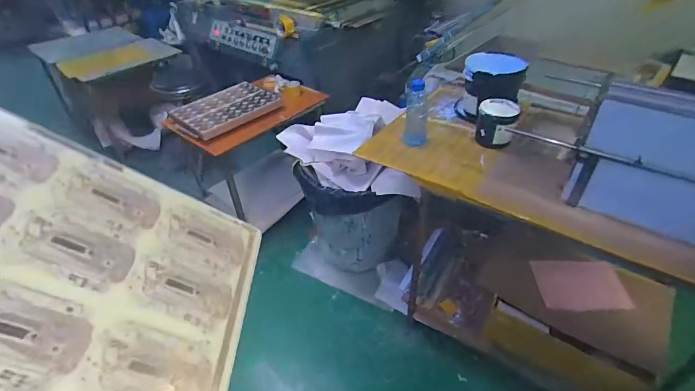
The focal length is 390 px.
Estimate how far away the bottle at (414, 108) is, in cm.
125.5
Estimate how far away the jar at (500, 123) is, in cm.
125.1
